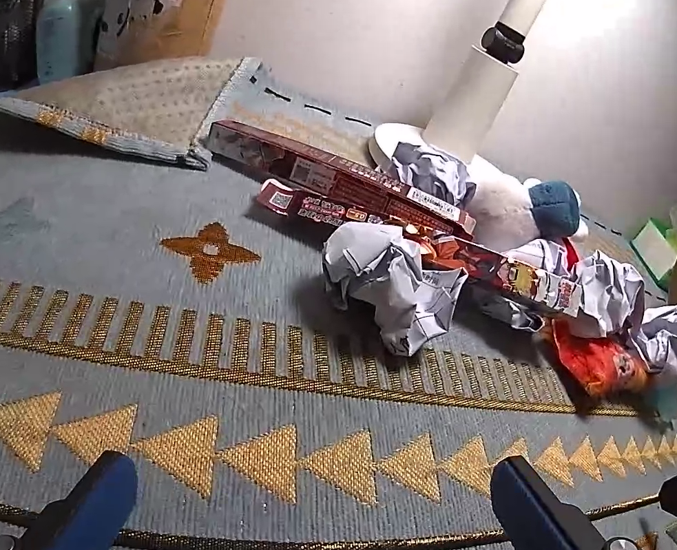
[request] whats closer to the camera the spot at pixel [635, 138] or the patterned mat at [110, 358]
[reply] the patterned mat at [110, 358]
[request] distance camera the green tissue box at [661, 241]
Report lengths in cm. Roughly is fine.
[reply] 47 centimeters
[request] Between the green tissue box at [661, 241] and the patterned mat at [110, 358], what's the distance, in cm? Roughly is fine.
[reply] 64 centimeters
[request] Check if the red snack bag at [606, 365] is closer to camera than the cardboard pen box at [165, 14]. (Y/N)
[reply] Y
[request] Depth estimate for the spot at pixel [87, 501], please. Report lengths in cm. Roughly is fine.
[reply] 7 centimeters
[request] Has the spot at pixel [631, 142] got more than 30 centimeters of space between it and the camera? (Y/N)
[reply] Y
